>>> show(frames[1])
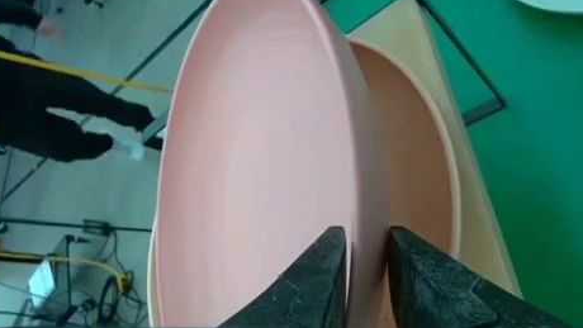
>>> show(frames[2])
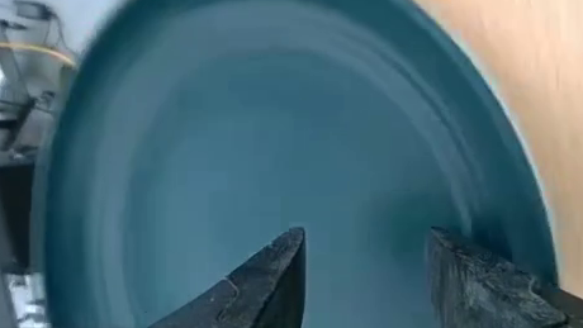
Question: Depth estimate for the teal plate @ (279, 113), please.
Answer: 14.4 cm.

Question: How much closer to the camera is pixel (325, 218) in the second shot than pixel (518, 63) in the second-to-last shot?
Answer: 14.7 cm.

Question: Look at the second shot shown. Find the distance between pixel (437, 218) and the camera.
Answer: 11.4 cm.

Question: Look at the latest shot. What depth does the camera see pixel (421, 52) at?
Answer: 11.3 cm.

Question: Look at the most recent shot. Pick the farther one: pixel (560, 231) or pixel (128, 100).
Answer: Pixel (128, 100).

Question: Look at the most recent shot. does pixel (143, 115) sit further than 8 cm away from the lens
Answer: Yes.

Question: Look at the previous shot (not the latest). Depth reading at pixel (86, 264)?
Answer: 258.1 cm.

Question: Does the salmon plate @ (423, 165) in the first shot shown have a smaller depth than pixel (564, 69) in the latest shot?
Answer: No.

